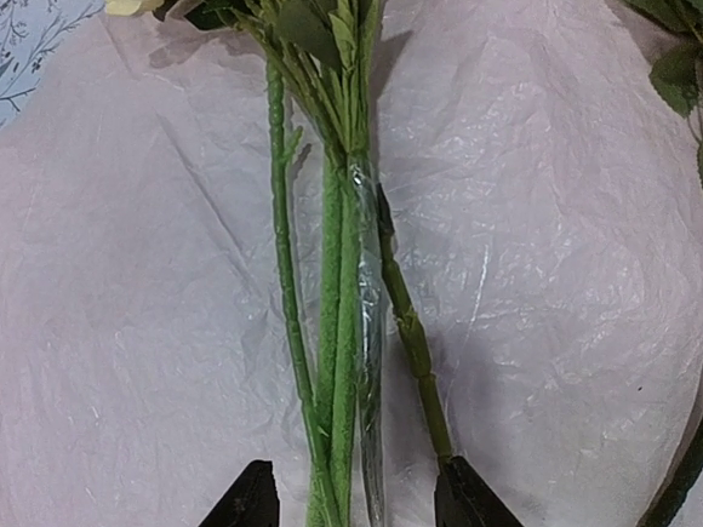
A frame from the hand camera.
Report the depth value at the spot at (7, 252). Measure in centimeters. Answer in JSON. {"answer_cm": 16.8}
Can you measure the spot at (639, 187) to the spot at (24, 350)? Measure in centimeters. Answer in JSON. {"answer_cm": 27.7}
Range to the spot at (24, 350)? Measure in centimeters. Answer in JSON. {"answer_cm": 15.8}
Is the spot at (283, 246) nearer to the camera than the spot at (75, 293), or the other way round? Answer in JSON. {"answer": "spot at (283, 246)"}
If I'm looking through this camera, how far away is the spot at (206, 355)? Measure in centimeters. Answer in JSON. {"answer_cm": 13.9}
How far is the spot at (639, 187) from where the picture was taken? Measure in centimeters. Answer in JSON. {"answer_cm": 12.0}
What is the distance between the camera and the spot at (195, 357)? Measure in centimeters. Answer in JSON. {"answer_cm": 14.0}
